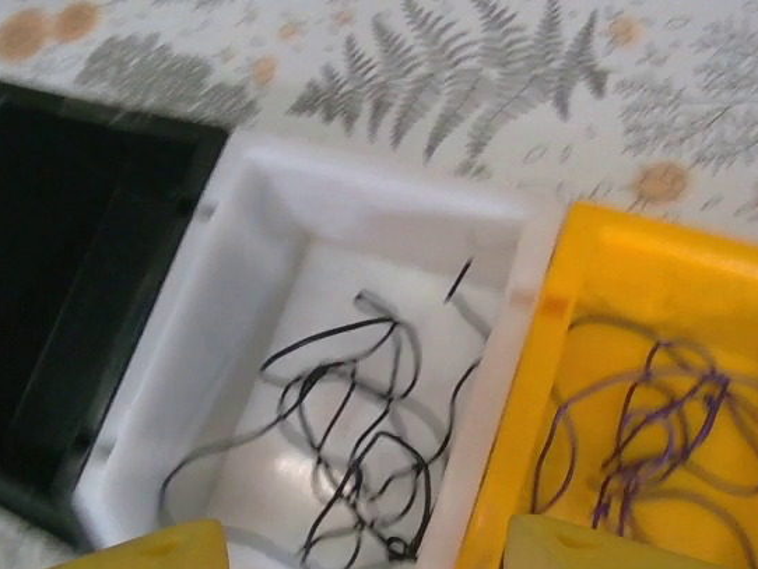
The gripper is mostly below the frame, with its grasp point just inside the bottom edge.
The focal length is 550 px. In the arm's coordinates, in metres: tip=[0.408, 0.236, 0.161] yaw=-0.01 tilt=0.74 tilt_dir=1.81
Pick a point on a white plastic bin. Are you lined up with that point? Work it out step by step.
White plastic bin: at (385, 168)
Where the gripper would land if it went straight down: (416, 520)
Offset right in the image ≈ -0.005 m
Offset up in the image ≈ 0.113 m
Image right, in the arm's axes = (cos(yaw), sin(yaw)) = (cos(-0.01), sin(-0.01)) = (1.000, -0.010)
Image up, in the arm's axes = (-sin(yaw), cos(yaw)) = (0.010, 1.000)
Move = offset right × image right + offset up × image up = -0.005 × (1.000, -0.010) + 0.113 × (0.010, 1.000) = (-0.004, 0.113) m
New position = tip + move = (0.408, 0.236) + (-0.004, 0.113) = (0.404, 0.349) m
Length of the move = √((-0.004)² + 0.113²) = 0.113 m
Lined up (within 0.02 m)? 0.113 ≥ 0.02, so no
